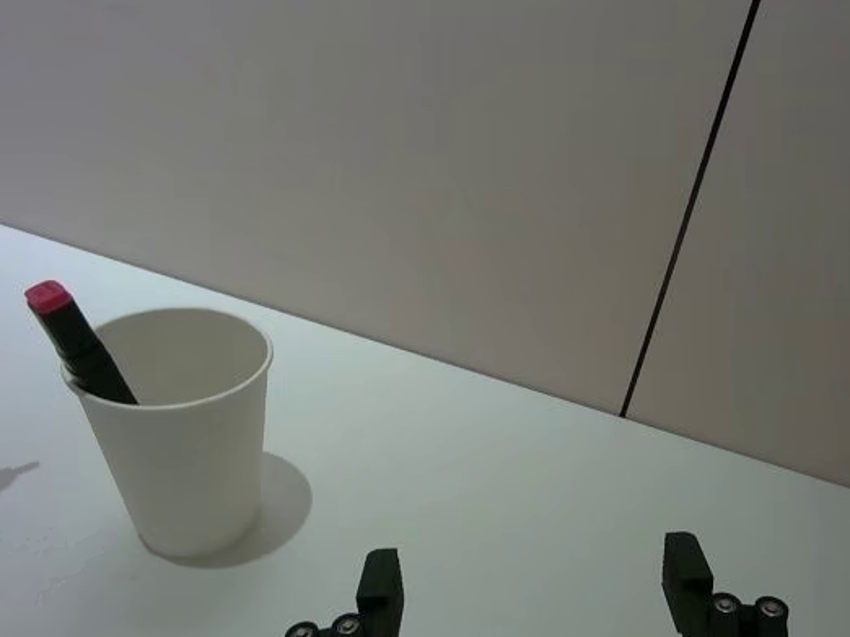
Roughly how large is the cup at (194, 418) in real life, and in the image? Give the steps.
Actual size: about 12.9 cm
Edges: (144, 312), (247, 528)
Size in pixels = sqrt((247 - 144)^2 + (528 - 312)^2) = 239 px
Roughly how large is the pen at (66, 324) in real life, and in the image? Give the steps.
Actual size: about 5.7 cm
Edges: (41, 282), (110, 400)
Size in pixels = sqrt((110 - 41)^2 + (400 - 282)^2) = 137 px
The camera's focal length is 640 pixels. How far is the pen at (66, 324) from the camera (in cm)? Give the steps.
Depth = focal length * actual size / size in pixels = 640 * 5.7 / 137 = 26.6 cm
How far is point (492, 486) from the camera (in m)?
0.431
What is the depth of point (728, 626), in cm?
14.4
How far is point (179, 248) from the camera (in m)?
0.553
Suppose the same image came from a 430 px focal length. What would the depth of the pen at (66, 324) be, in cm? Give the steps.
Depth = focal length * actual size / size in pixels = 430 * 5.7 / 137 = 17.9 cm
